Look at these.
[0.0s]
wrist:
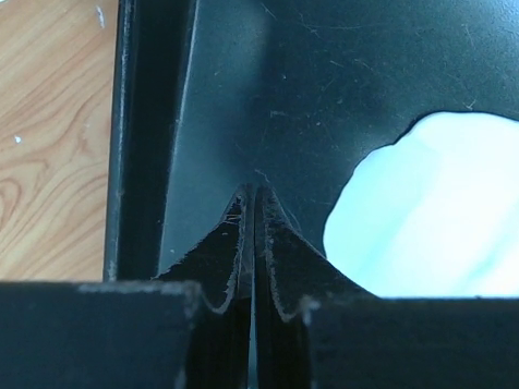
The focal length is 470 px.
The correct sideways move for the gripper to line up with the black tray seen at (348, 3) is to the right.
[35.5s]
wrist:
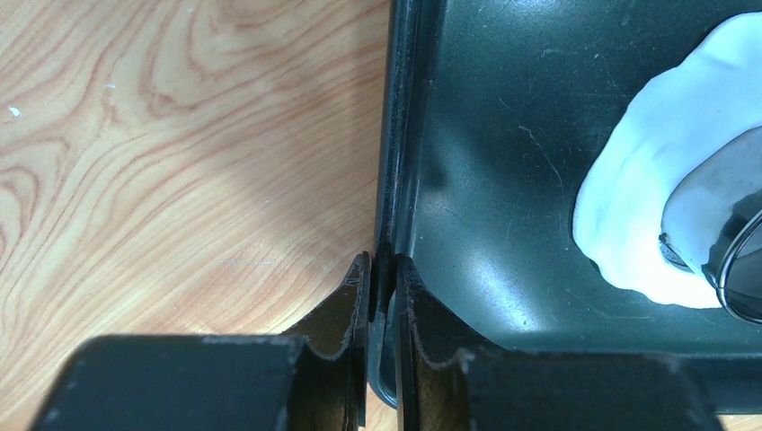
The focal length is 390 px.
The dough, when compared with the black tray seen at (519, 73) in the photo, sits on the right.
